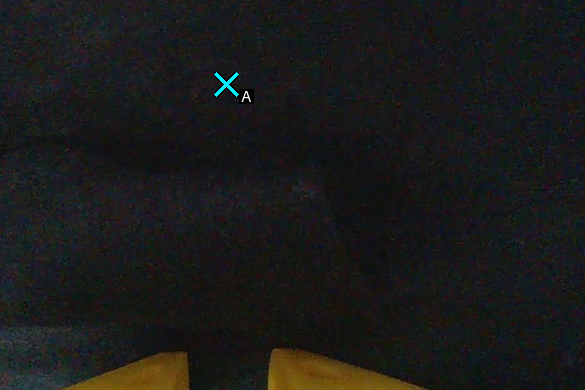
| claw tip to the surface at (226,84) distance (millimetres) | 56 |
